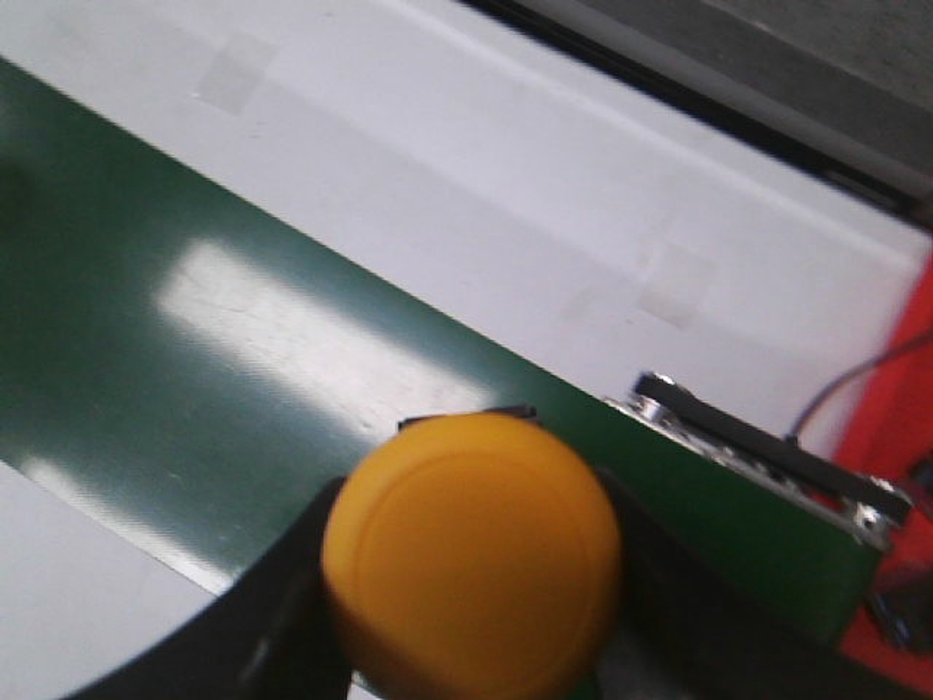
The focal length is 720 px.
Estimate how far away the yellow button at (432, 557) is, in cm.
8.5
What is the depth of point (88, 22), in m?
0.42
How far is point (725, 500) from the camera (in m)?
0.29
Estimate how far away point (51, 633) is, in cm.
36.5
